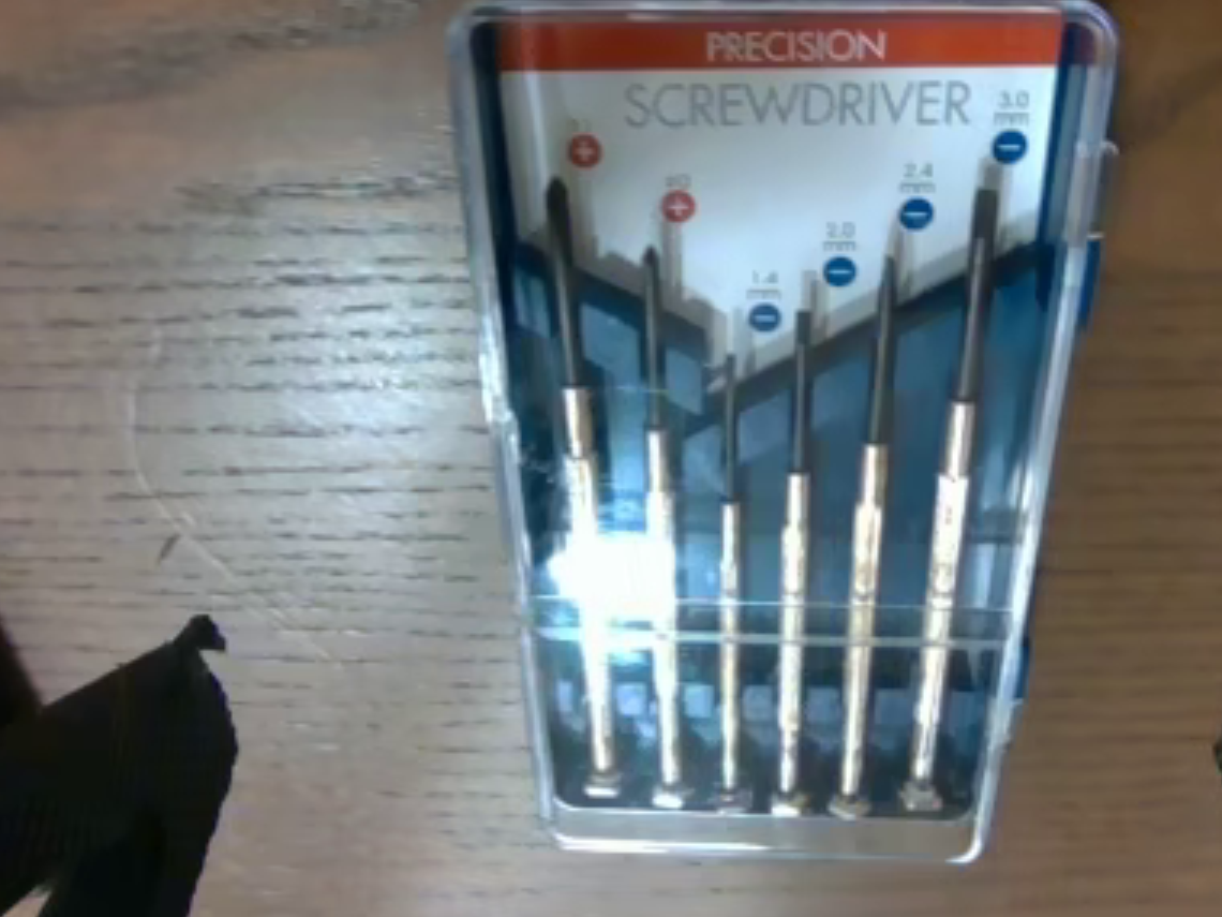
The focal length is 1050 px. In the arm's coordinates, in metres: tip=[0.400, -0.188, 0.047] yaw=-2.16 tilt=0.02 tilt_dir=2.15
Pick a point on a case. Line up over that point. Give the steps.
Case: pixel (779, 168)
Spot straight below the gripper: (721, 442)
Error right in the image ≈ 0.007 m
Error up in the image ≈ 0.037 m
Image right, in the arm's axes = (cos(yaw), sin(yaw)) = (cos(-2.16), sin(-2.16)) = (-0.556, -0.831)
Image up, in the arm's axes = (-sin(yaw), cos(yaw)) = (0.831, -0.556)
Move = error right × image right + error up × image up = 0.007 × (-0.556, -0.831) + 0.037 × (0.831, -0.556) = (0.027, -0.026) m
Goal = tip + move = (0.400, -0.188) + (0.027, -0.026) = (0.427, -0.214) m
Length of the move = √(0.027² + (-0.026)²) = 0.037 m
Lined up before moving (within 0.02 m)? 0.037 ≥ 0.02, so no
